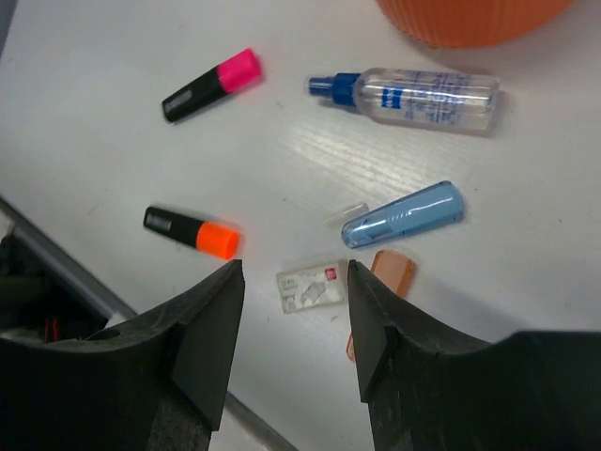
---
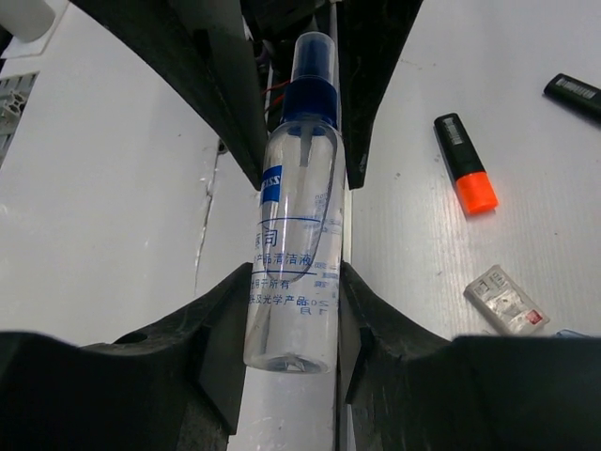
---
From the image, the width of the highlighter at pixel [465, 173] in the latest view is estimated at 2.9 cm.
